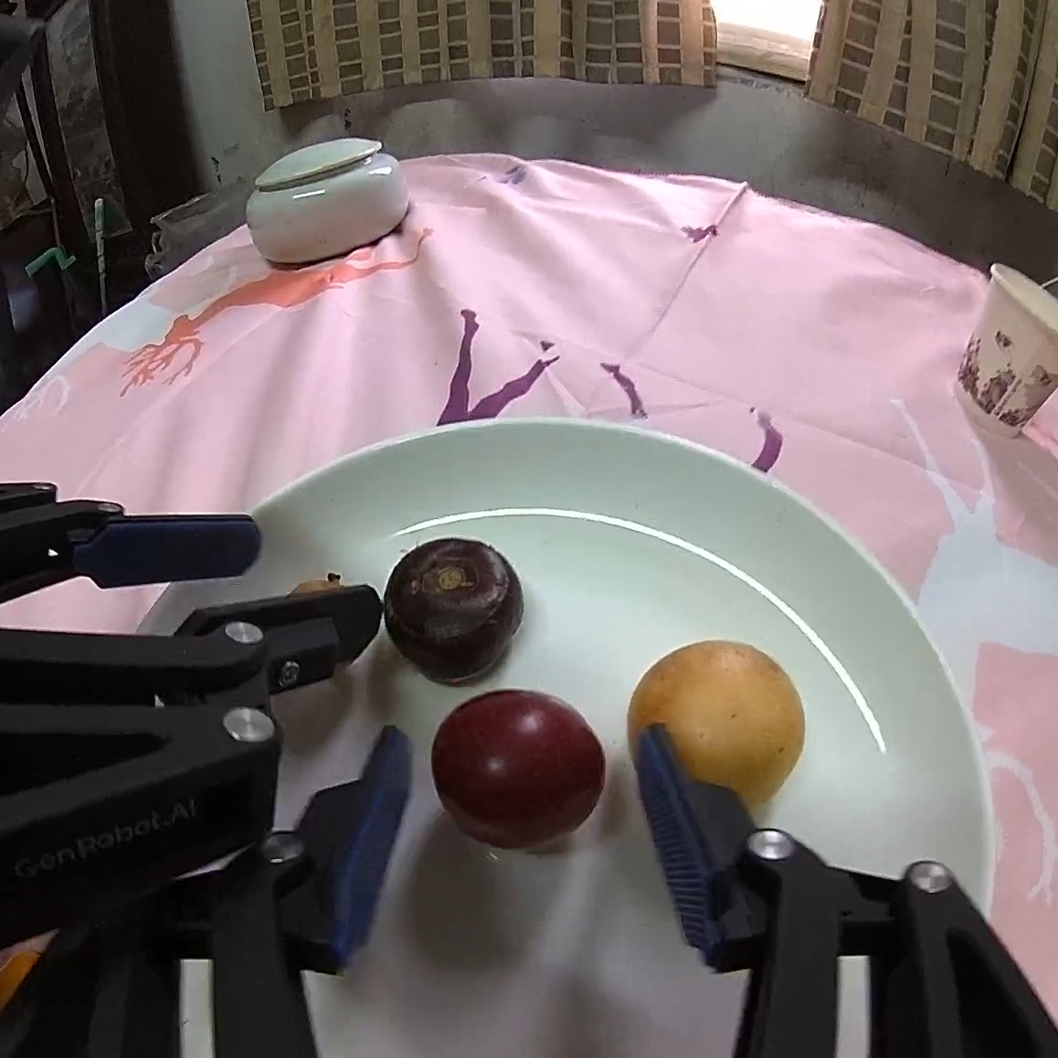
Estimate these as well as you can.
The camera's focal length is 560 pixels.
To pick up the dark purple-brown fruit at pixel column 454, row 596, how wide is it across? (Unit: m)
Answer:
0.041 m
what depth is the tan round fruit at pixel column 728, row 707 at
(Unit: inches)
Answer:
4.8 in
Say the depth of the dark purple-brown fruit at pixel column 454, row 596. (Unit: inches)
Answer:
6.1 in
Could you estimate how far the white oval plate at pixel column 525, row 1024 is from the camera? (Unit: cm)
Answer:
11.2 cm
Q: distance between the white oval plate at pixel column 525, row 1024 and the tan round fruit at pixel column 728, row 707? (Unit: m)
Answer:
0.095 m
